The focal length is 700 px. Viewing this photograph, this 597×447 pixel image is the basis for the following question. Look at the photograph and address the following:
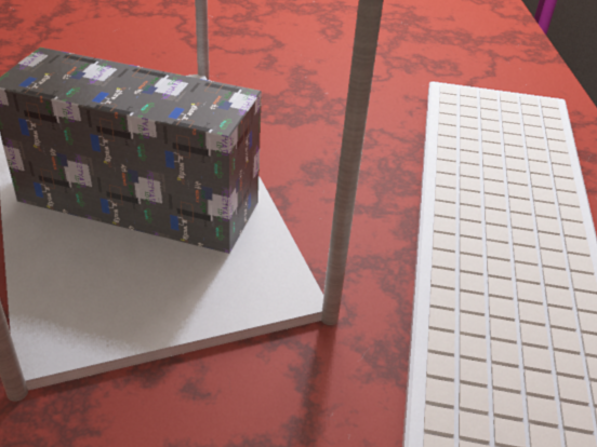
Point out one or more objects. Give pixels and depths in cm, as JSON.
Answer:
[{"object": "box", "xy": [131, 146], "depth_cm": 45.0}, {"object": "keyboard", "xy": [511, 309], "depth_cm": 45.0}]

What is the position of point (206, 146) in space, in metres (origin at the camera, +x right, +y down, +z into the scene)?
(-0.057, -0.048, 0.433)

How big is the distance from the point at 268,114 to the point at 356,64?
319 millimetres

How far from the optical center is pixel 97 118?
17.46 inches

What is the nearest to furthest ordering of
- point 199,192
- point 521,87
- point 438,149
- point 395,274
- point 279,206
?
1. point 199,192
2. point 395,274
3. point 279,206
4. point 438,149
5. point 521,87

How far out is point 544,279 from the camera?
47.4 cm

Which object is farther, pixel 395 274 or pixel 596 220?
pixel 596 220

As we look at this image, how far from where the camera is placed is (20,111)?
1.507 feet

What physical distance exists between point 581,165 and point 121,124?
15.71 inches

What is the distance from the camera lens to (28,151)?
480mm

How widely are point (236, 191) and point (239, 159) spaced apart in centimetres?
2.3

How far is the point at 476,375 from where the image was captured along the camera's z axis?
1.335 feet

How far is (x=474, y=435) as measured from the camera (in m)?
0.38

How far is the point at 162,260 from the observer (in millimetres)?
477

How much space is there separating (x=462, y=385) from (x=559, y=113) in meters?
0.35

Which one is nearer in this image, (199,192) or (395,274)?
(199,192)

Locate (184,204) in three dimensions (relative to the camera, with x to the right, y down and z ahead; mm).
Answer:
(-77, -13, 468)

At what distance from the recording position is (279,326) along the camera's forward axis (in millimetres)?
444
